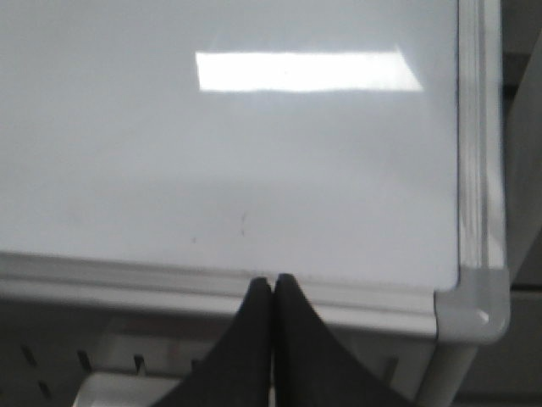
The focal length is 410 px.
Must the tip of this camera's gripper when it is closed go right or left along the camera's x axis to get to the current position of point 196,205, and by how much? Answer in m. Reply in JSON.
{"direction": "left", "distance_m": 0.036}

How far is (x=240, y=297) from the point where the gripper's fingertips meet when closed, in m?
0.062

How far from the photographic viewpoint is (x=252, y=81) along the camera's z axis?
202 millimetres

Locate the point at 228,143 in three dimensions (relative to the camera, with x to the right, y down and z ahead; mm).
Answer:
(-22, -24, 195)

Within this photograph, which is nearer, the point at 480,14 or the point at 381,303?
the point at 381,303

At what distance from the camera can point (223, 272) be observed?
18.0 centimetres

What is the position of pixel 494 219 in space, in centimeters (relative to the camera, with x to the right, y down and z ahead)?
(9.5, 1.0, 17.9)

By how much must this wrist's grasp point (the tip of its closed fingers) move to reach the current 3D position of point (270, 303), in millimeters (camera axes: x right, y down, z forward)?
(-2, -7, -21)

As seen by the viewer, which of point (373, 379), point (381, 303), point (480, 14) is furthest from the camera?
point (480, 14)

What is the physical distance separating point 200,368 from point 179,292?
10.8 centimetres

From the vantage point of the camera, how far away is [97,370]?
30.7cm

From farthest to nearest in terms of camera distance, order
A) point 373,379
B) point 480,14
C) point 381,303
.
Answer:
point 480,14
point 381,303
point 373,379

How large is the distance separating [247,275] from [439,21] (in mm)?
153

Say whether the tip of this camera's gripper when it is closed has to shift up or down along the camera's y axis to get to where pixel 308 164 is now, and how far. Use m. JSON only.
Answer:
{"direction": "up", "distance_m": 0.046}

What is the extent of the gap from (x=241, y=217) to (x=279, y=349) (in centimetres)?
10.0

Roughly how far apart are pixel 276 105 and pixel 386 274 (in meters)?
0.092

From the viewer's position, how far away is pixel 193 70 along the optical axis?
0.203 m

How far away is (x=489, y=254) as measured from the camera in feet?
0.579

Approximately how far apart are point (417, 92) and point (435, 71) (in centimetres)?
1.4

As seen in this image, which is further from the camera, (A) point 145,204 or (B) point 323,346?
(A) point 145,204

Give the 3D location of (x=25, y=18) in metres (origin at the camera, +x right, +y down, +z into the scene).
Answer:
(-0.124, -0.088, 0.209)

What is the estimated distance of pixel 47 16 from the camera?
0.684 ft

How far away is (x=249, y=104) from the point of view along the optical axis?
0.199 meters

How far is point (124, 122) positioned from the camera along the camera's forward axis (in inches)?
7.83

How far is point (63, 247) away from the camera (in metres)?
0.186

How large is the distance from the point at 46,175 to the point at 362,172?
0.480 feet

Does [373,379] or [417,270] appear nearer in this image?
[373,379]
